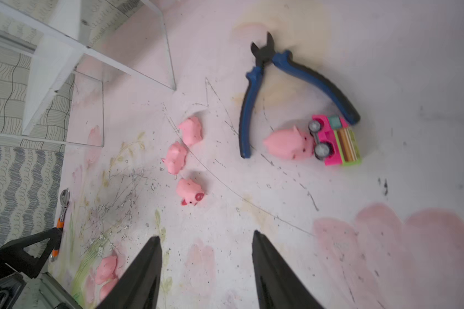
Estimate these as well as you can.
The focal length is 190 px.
Relative to the hand, does the pink car at (x=336, y=140) fall on the left or right? The lateral correction needed for the pink car at (x=336, y=140) is to the right.
Tell me whether the jaws would still fall short of the pink car at (x=336, y=140) once pushed 50 millimeters along their axis. Return a boolean. True
Looking at the wrist feed, should the fingers be moved up or down to point at the pink car at (x=336, y=140)? In this camera frame, the fingers aim at the pink car at (x=336, y=140) once they move up.
